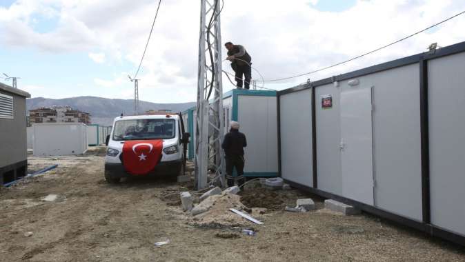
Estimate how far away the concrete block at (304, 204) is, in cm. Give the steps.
Edges: (296, 204), (315, 204)
Actual size ~ 36.9 cm
Apparent size = 315 - 296 = 19 px
Focal length ~ 380 px
Distance = focal length * actual size / apparent size = 380 * 36.9 / 19 = 738.0 cm
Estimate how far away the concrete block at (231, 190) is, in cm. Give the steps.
Edges: (224, 192), (239, 187)
Actual size ~ 35.0 cm
Apparent size = sqrt((239 - 224)**2 + (192 - 187)**2) = 16 px
Distance = focal length * actual size / apparent size = 380 * 35.0 / 16 = 831.2 cm
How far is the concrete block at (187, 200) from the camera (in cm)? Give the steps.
Edges: (186, 191), (186, 211)
Actual size ~ 39.4 cm
Apparent size = 211 - 191 = 20 px
Distance = focal length * actual size / apparent size = 380 * 39.4 / 20 = 748.6 cm
